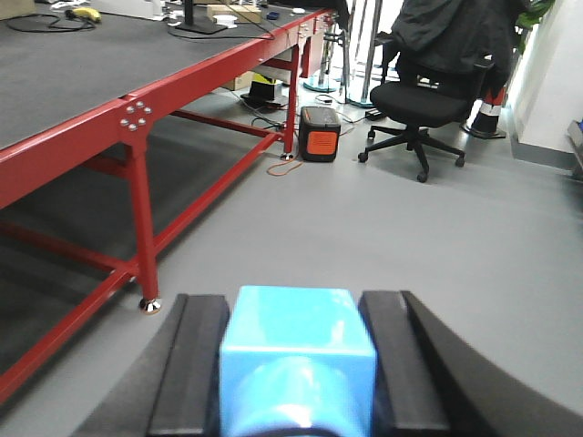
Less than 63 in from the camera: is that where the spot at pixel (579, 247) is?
No.
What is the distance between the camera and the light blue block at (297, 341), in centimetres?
8.5 cm.
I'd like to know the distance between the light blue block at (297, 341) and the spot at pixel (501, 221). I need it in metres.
2.371 m.
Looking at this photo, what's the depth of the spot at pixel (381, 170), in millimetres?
2572 mm.
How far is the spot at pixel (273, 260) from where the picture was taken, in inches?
72.6 in.
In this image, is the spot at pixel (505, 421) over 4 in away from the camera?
No.
